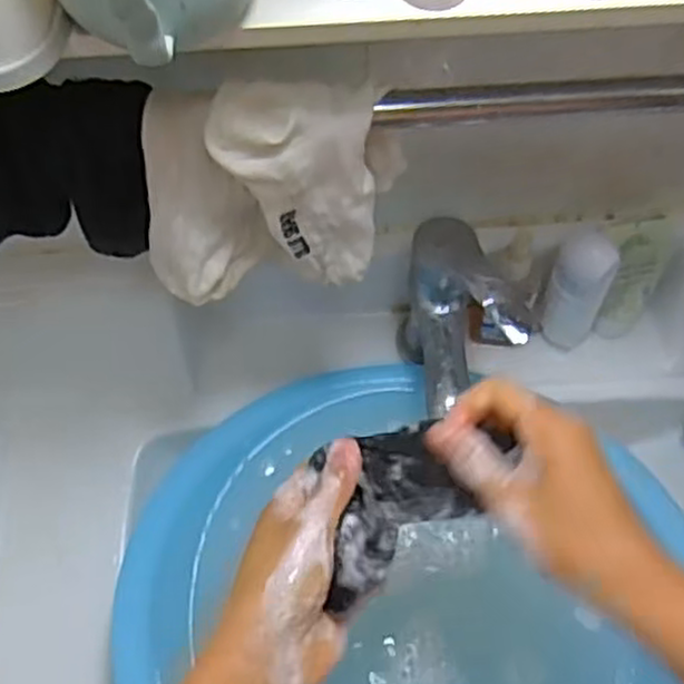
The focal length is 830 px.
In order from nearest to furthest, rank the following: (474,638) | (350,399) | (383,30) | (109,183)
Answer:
1. (383,30)
2. (109,183)
3. (474,638)
4. (350,399)

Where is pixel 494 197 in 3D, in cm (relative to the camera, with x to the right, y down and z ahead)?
(11.9, -11.4, 64.9)

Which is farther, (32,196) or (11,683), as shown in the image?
(11,683)

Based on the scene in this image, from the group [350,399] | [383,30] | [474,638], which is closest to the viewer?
[383,30]

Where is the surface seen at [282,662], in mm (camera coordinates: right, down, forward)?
(-27, 144, 380)

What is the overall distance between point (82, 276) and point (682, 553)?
47.3cm

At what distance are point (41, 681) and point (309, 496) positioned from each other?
30.5 cm

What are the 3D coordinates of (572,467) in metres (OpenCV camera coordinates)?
(0.104, 0.056, 0.379)

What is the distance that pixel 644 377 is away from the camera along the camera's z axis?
686 mm

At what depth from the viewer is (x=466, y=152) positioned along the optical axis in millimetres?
636

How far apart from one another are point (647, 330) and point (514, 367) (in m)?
0.114

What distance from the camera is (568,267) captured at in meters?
0.583

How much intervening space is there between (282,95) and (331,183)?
0.053 meters

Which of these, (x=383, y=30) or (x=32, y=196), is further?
(x=32, y=196)

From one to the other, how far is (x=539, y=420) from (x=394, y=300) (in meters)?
0.296

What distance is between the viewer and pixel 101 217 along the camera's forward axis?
1.375 feet

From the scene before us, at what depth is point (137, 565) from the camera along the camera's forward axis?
55.2cm

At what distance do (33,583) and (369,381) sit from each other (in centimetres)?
29.1

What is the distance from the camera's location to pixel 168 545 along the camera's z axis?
570mm

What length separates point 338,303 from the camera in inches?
26.38

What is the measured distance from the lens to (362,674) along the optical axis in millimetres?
572

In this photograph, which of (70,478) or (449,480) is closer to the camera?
(449,480)

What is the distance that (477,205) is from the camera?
651 millimetres
